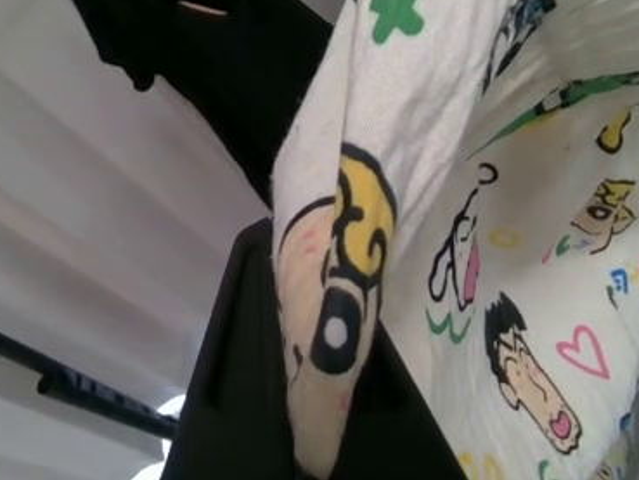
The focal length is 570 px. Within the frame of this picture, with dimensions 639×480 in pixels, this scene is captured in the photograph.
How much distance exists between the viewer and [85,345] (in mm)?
1121

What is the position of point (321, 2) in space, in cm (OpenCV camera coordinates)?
(-0.1, -51.3, 123.9)

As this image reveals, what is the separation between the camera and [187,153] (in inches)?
44.74

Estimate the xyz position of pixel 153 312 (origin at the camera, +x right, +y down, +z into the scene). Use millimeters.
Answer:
(-375, 163, 1226)

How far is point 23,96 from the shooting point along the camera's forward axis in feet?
2.832

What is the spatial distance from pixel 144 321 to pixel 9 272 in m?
0.338

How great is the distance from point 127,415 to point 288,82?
44.9cm

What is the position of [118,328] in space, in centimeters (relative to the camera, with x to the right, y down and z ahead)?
(-43.7, 19.2, 117.2)

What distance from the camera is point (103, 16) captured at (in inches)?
21.84

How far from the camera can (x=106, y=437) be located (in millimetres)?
1179

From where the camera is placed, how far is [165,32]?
56.1 centimetres

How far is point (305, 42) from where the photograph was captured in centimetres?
59.2

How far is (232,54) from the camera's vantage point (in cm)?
58.5

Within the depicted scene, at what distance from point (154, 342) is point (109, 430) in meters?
0.217

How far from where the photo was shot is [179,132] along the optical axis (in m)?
1.106

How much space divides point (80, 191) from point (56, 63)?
0.230m

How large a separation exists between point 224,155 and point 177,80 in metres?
0.578
